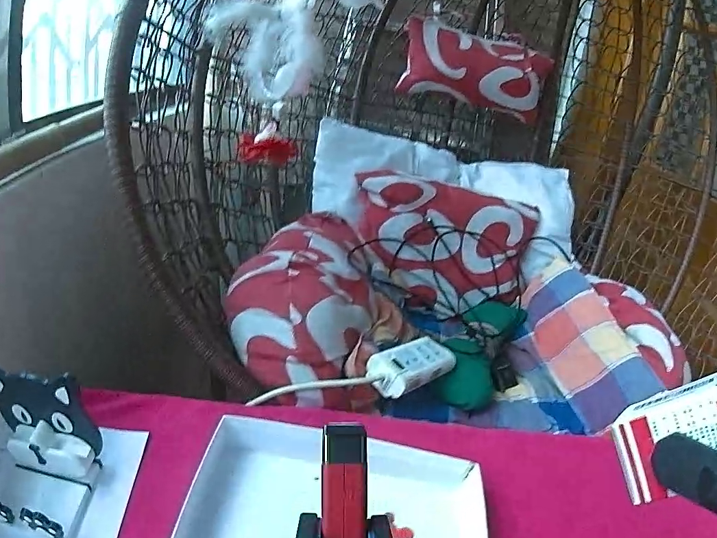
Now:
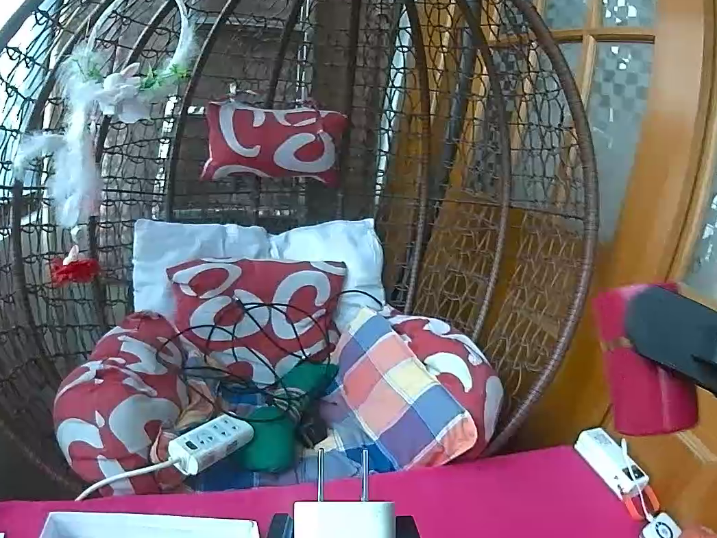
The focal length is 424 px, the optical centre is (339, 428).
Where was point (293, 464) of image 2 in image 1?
[487, 406]
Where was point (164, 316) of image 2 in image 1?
[347, 222]
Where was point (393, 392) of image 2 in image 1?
[591, 353]
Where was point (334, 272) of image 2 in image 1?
[528, 215]
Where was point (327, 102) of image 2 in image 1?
[534, 43]
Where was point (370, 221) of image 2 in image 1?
[565, 172]
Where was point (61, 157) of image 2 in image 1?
[262, 29]
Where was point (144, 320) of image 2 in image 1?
[326, 221]
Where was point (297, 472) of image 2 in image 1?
[492, 416]
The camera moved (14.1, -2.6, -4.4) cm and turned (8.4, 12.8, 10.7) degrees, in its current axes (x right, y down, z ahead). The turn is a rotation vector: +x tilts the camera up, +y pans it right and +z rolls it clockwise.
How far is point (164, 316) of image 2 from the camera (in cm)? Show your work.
Same point in image 1: (347, 222)
Lens distortion: too large to triangulate
Estimated depth: about 75.1 cm
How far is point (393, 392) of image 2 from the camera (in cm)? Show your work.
Same point in image 1: (591, 353)
Lens distortion: too large to triangulate
Estimated depth: about 66.8 cm
